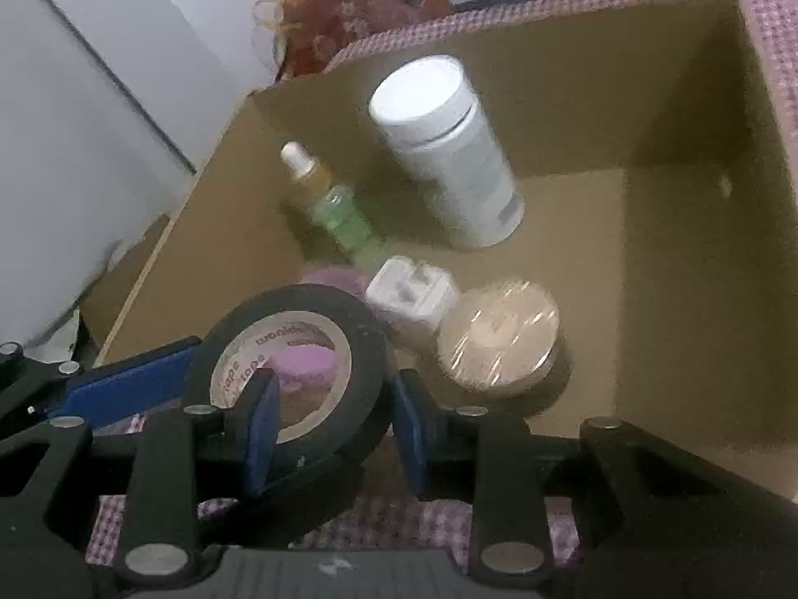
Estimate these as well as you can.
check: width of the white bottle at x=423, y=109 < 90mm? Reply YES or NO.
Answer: YES
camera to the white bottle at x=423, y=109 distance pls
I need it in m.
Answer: approximately 0.280m
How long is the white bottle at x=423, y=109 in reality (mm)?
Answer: approximately 110mm
